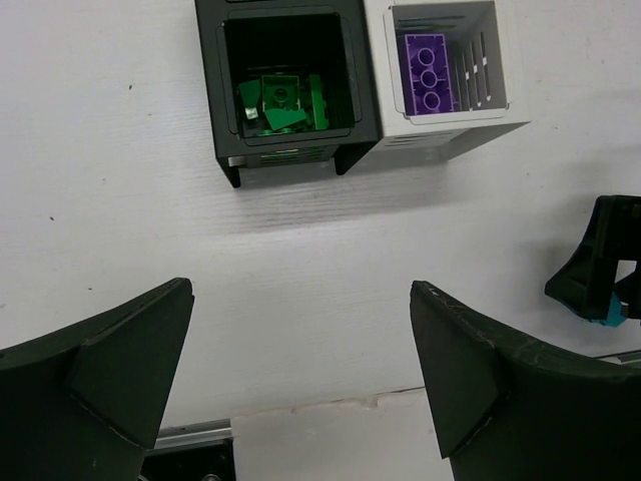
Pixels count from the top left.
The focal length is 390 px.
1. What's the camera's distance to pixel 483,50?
284 millimetres
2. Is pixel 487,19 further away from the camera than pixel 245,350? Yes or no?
No
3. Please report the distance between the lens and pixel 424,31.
288 millimetres
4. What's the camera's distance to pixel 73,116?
360 millimetres
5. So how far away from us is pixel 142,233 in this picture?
366 millimetres
